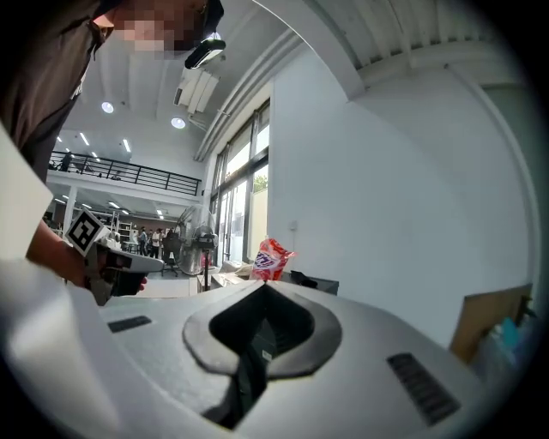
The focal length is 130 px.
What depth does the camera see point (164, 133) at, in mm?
~3935 millimeters
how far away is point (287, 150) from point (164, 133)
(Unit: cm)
~596.0 centimeters
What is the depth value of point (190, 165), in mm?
~4911 millimeters
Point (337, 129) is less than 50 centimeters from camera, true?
no
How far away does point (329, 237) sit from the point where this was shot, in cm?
~97.5 centimeters
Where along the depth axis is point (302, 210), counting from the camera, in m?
~1.209 meters
